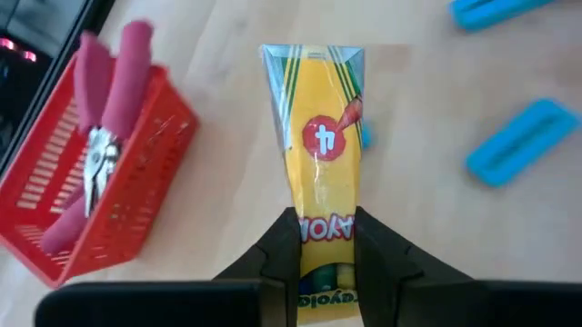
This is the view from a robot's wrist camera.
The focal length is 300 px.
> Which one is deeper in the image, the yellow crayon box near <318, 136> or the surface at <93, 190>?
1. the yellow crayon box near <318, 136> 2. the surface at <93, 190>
2
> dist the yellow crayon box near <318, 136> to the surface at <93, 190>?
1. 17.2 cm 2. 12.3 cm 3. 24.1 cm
1
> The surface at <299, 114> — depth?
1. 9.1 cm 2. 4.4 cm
1
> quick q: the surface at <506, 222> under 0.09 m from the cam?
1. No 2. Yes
1
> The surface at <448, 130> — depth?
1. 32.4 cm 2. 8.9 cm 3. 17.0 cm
3
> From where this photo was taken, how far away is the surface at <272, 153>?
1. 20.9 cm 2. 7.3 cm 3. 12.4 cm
1
